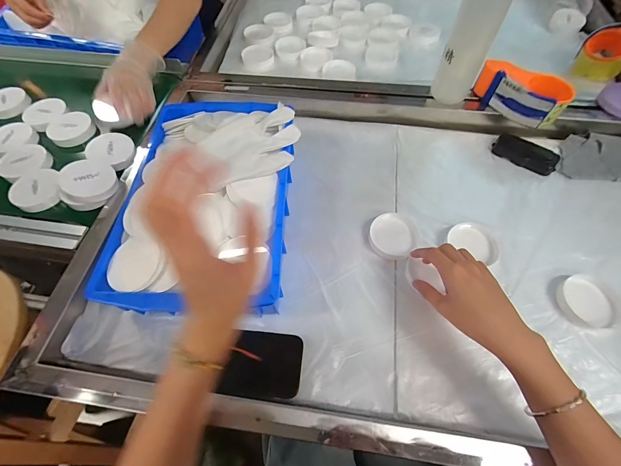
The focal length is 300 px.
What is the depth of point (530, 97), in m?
0.520
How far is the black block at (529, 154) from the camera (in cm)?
56.2
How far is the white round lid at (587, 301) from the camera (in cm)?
42.8
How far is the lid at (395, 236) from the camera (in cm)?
48.7
